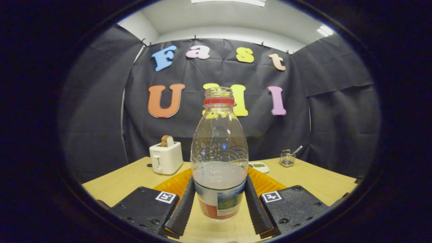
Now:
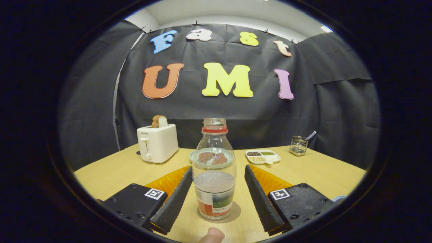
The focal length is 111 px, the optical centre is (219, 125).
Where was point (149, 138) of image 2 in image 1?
[160, 155]
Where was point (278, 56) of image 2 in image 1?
[273, 72]
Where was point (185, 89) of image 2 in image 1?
[187, 110]
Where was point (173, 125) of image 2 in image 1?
[179, 143]
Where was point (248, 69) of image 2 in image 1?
[244, 88]
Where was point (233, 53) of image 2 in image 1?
[230, 72]
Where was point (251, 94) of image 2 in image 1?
[246, 113]
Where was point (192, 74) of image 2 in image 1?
[193, 95]
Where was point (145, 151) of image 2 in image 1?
[157, 165]
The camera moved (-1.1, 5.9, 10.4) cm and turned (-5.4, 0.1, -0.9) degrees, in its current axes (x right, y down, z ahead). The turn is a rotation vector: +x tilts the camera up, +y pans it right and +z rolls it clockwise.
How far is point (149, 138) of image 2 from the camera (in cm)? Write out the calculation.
Same point in image 1: (160, 155)
Lens distortion: too large to triangulate
Estimated depth: about 35.7 cm
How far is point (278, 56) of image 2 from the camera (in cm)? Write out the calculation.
Same point in image 1: (273, 72)
Lens distortion: too large to triangulate
Estimated depth: about 71.0 cm
